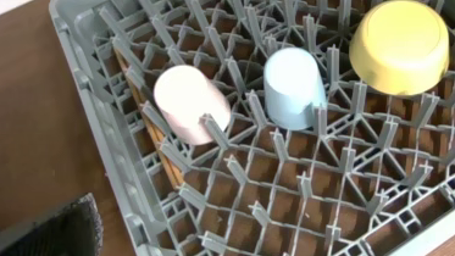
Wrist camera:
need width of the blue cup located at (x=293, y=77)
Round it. 6 cm
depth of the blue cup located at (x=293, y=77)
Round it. 42 cm
